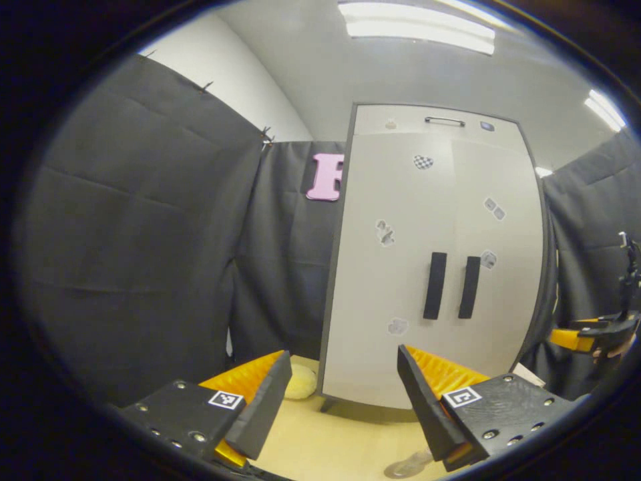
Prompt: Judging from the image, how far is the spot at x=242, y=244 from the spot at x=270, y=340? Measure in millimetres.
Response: 592 millimetres

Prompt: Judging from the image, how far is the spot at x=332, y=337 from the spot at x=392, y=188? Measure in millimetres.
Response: 415 millimetres

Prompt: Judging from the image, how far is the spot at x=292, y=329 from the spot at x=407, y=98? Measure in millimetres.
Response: 2685 millimetres

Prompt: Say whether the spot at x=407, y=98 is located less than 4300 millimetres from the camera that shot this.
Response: Yes

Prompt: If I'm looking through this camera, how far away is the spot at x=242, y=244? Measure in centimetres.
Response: 109.7 centimetres

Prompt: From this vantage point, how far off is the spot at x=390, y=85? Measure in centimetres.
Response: 160.1 centimetres

